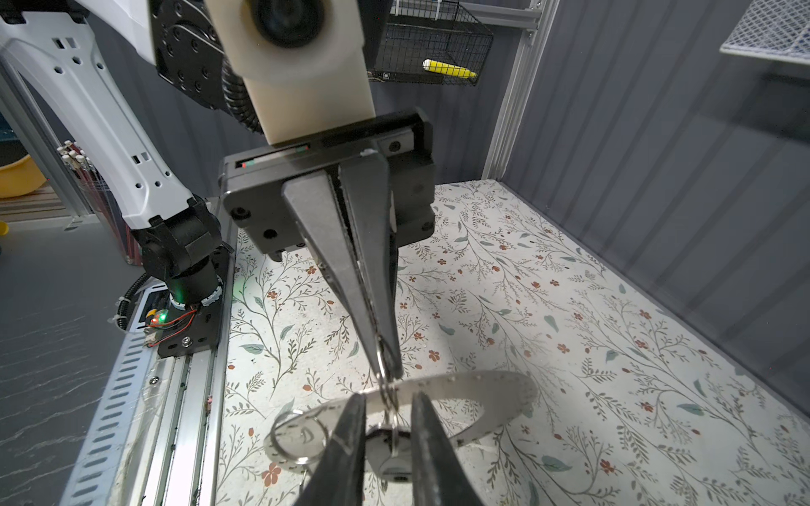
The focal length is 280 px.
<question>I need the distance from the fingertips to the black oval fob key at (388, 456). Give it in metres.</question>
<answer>0.028 m</answer>
